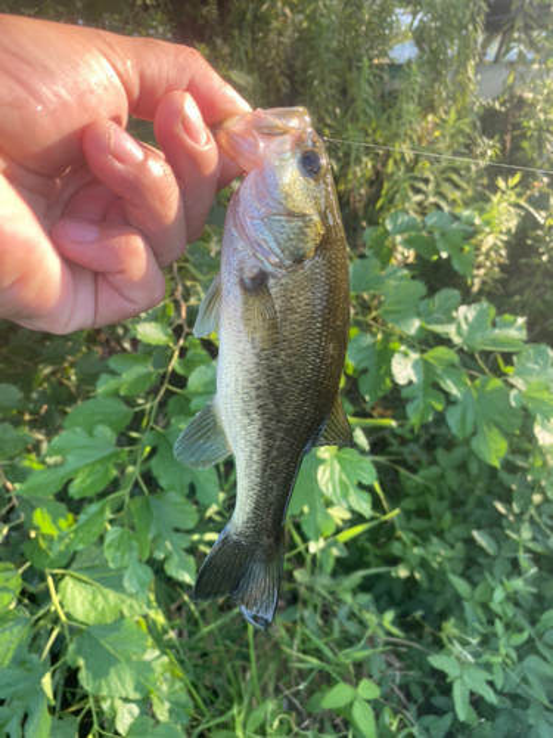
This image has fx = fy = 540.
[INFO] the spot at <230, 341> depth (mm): 291
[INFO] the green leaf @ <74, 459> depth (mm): 358
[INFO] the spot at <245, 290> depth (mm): 287
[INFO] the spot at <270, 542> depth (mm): 310
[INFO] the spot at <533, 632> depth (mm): 430
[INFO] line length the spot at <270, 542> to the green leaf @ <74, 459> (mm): 144
